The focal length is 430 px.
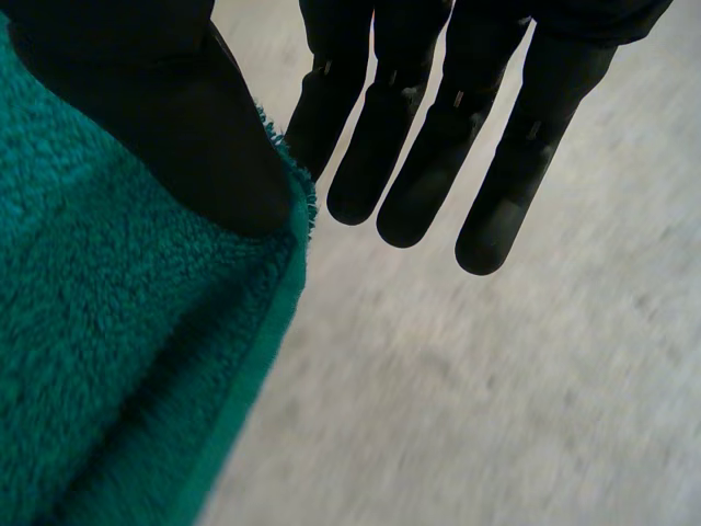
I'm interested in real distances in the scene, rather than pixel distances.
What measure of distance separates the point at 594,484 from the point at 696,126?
0.631 meters

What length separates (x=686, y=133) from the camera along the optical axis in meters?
0.739

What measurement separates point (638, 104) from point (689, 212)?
0.206m

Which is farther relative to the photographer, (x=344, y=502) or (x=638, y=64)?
(x=638, y=64)

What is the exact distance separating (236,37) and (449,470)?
0.689m

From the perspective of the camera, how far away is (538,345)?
1.943 feet

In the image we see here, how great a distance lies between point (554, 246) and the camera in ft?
2.101

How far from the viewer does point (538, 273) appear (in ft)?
2.047

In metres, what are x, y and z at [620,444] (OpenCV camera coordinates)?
(0.362, 0.245, 0.565)

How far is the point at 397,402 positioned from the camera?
543 mm

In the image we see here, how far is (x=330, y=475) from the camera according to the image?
0.506 metres

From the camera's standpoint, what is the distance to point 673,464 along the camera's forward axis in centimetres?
56.6

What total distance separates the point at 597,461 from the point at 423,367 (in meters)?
0.257

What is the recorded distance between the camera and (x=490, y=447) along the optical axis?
0.543 m

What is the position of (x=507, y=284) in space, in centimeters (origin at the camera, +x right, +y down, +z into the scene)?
(22.9, 3.6, 61.3)

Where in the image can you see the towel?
(110, 362)
